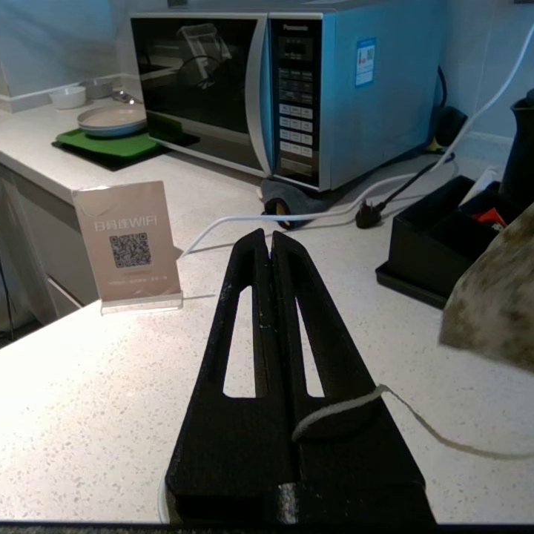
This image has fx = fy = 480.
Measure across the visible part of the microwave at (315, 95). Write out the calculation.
Actual size ≈ 56.1 cm
Endpoints: (142, 95), (434, 95)
Apparent size = 434 - 142 = 292 px
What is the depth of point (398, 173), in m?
0.848
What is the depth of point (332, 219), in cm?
74.7
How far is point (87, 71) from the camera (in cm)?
157.9
